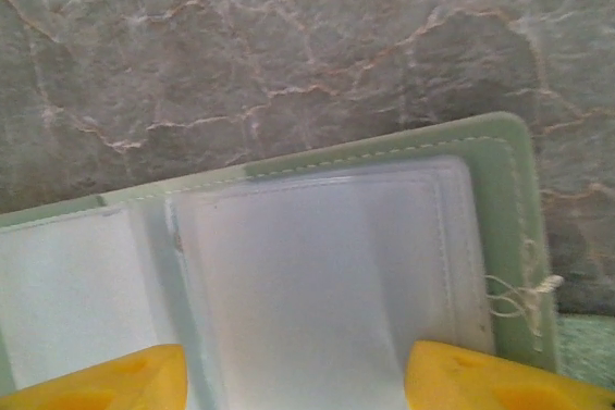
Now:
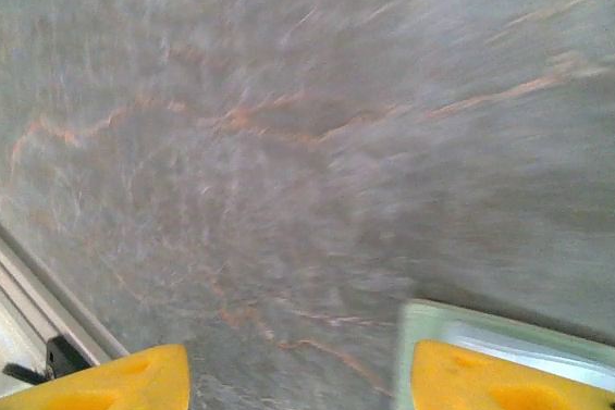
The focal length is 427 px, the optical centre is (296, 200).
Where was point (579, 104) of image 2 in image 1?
out of view
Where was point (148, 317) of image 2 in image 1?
out of view
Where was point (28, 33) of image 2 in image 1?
out of view
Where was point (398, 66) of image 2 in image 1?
out of view
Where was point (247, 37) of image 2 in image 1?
out of view
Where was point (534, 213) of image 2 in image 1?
out of view
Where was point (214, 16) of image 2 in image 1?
out of view
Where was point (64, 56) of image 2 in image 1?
out of view
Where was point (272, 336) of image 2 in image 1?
out of view
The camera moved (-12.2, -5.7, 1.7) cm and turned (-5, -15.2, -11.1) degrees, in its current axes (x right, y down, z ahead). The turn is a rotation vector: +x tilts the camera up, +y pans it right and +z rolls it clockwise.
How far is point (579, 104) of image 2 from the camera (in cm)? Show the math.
Match in image 1: out of view, so can't triangulate
Depth ≈ 11.5 cm
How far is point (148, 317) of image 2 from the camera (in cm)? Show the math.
Match in image 1: out of view, so can't triangulate
Depth ≈ 26.6 cm
